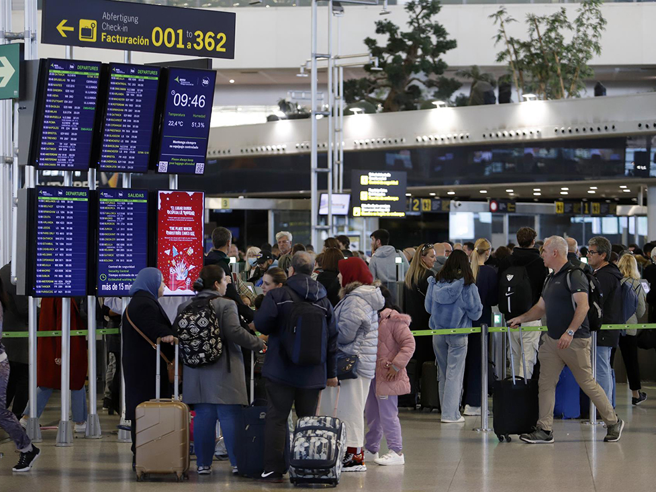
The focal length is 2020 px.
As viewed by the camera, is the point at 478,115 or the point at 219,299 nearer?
the point at 219,299

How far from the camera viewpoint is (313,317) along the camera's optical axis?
12.7 meters

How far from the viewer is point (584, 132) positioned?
3981 centimetres

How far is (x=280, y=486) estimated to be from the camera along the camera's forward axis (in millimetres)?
12951

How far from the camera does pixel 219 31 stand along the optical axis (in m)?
16.9

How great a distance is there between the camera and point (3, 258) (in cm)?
1965

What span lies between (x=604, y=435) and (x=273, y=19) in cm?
5159

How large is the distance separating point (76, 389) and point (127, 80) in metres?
2.72

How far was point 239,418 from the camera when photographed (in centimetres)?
1356

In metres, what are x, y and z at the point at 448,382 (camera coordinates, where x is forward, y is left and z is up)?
(18.19, -1.09, -1.23)

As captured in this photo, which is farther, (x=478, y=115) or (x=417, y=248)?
(x=478, y=115)

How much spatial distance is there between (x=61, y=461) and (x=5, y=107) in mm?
6164

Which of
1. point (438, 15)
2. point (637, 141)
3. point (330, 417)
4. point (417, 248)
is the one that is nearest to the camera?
point (330, 417)

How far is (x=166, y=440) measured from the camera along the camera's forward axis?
1318 cm

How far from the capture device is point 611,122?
128 ft

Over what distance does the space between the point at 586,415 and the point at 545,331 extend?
1.17m

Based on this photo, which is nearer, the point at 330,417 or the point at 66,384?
the point at 330,417

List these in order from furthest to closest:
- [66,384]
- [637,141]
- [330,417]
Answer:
1. [637,141]
2. [66,384]
3. [330,417]

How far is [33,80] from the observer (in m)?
15.4

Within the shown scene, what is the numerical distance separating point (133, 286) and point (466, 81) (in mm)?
53506

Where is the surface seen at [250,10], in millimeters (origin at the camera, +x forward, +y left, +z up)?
(66672, 2575, 7791)

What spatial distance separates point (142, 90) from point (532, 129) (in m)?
25.6

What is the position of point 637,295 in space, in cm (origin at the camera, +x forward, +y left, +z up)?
(2138, -328, -53)
